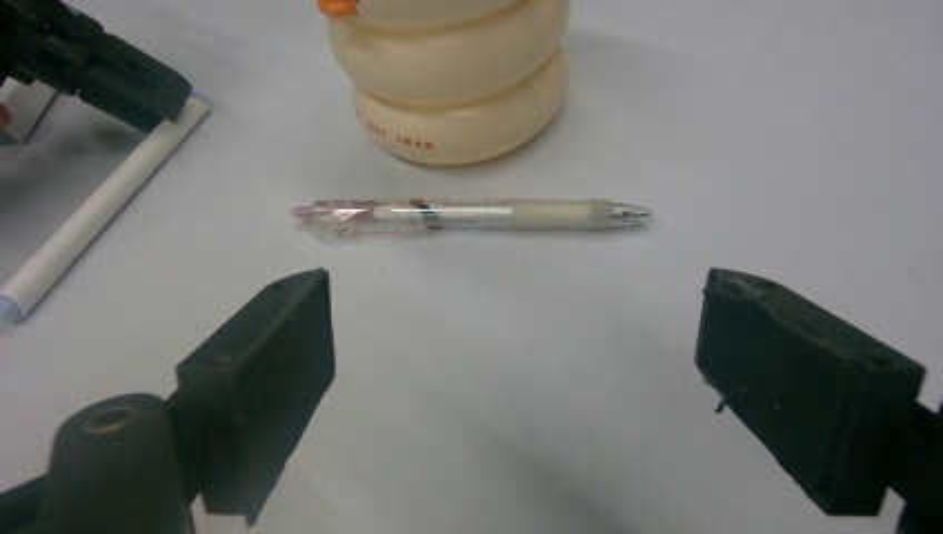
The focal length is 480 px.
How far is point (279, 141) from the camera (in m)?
0.25
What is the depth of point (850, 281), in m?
0.16
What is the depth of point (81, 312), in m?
0.20
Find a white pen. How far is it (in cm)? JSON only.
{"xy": [345, 216], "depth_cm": 20.0}
